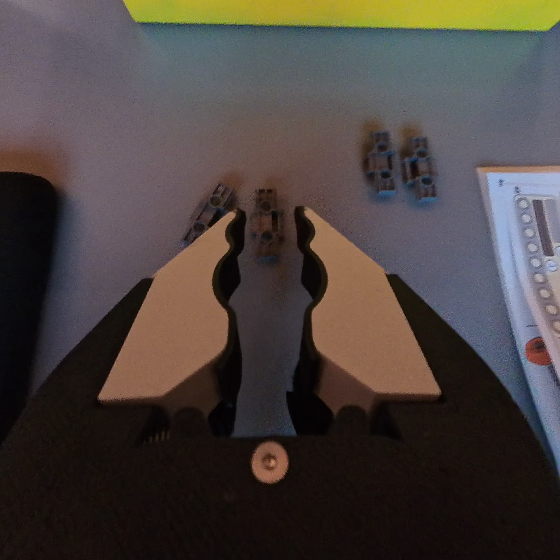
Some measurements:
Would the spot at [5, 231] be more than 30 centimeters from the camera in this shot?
No
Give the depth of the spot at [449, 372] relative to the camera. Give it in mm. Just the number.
71
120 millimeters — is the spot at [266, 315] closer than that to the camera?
No
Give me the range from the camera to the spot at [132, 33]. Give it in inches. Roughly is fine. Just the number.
7
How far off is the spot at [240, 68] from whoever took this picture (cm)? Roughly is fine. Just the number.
18
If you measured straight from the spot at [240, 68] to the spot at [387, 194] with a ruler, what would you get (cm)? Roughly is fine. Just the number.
12
